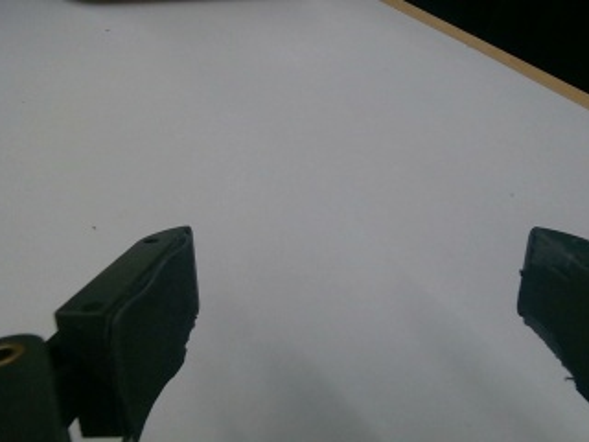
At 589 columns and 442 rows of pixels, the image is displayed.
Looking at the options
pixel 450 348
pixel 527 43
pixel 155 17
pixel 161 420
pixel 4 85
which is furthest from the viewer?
pixel 527 43

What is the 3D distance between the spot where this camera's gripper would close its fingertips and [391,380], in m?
0.058

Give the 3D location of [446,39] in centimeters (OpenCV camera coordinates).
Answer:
(15.1, -18.0, 38.5)

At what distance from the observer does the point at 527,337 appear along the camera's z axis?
158mm

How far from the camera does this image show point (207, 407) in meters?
0.127

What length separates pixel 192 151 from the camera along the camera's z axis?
0.213 m

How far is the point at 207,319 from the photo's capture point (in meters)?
0.147

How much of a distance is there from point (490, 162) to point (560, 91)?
8.78 inches

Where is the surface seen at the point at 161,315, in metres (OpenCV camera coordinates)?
(-0.025, 0.018, 0.077)

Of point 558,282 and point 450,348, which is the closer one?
point 558,282

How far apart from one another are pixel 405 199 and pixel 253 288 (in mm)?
97

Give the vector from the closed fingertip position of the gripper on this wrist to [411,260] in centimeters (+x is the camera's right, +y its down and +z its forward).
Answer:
(3.6, 0.9, 6.8)

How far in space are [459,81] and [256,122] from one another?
18.7cm

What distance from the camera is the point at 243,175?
0.204 meters

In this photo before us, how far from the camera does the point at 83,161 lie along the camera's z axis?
0.197 m

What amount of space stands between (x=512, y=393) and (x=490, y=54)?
402 millimetres

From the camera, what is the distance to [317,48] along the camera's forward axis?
0.324 meters

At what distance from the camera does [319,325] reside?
0.151 m

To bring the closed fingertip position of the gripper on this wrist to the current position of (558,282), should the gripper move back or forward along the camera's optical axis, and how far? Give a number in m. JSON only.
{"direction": "back", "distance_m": 0.034}

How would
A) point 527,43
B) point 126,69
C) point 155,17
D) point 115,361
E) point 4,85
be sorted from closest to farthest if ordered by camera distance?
point 115,361 < point 4,85 < point 126,69 < point 155,17 < point 527,43

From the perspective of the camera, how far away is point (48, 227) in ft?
0.550

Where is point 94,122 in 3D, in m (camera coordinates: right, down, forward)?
(-0.106, -0.052, 0.219)

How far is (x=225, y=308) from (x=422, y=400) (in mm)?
78

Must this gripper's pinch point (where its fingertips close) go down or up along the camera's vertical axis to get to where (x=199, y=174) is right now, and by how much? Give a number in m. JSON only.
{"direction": "up", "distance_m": 0.032}

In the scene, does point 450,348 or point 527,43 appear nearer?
point 450,348

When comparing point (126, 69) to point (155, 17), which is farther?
point (155, 17)

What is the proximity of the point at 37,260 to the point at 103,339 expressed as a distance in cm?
11.6
